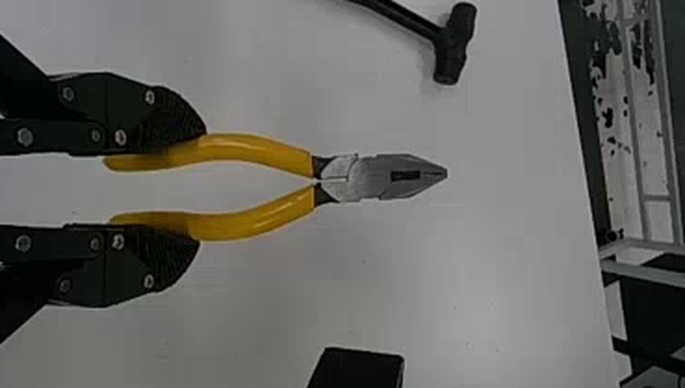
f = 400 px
[INFO] sensor-to-pliers at [377, 175] distance: 19.2 cm
[INFO] closer: the spot at pixel [567, 80] or the spot at pixel [429, 245]: the spot at pixel [429, 245]
[INFO] greater camera distance (the spot at pixel [641, 104], the spot at pixel [585, 307]): the spot at pixel [641, 104]
